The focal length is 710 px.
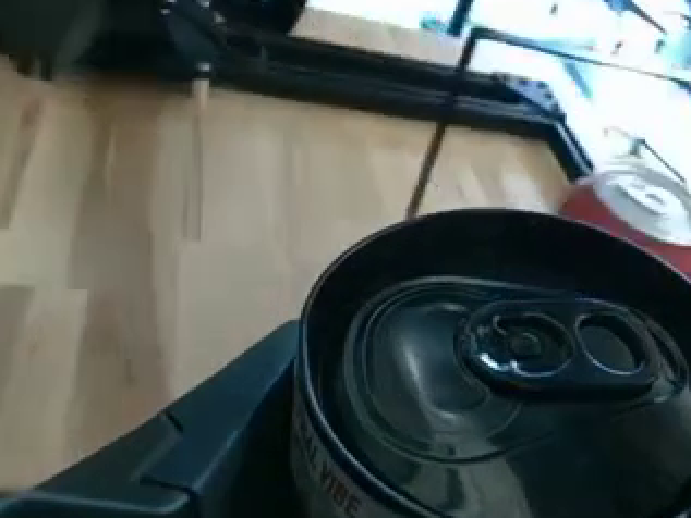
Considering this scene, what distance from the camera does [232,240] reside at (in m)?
0.445

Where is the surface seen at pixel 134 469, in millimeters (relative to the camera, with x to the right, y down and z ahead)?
(-18, 18, 65)

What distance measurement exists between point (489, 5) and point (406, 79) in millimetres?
2942

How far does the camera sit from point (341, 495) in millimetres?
72

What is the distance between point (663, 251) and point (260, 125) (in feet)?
1.171

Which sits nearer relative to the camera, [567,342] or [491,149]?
[567,342]

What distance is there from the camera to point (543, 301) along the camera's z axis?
8.7cm

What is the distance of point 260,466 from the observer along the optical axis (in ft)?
0.259

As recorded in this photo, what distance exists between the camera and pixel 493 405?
3.03 inches

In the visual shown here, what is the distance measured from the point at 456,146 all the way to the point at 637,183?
1.059ft

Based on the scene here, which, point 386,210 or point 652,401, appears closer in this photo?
point 652,401

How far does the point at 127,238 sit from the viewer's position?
0.426 metres

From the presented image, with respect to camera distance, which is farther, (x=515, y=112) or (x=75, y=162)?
(x=515, y=112)

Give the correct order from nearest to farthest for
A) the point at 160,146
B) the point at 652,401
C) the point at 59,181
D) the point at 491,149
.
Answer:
the point at 652,401, the point at 59,181, the point at 160,146, the point at 491,149

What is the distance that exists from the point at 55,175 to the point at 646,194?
342 mm

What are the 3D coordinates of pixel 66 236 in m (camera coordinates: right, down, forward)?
(-0.151, -0.013, 0.416)

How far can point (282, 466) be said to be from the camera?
3.36 inches

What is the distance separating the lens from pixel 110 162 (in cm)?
47.1

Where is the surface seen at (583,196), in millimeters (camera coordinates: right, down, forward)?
(95, -25, 272)

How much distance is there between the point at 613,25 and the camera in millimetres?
3403

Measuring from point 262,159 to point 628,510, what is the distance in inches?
18.19

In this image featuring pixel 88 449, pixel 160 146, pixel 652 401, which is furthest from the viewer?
pixel 160 146

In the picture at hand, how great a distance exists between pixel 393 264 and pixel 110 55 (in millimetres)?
500
